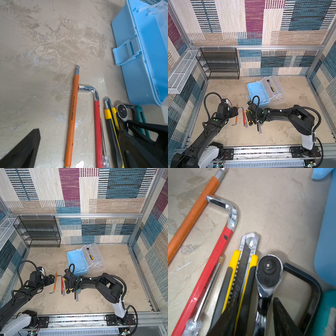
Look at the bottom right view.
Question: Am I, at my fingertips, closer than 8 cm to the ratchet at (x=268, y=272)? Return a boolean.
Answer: True

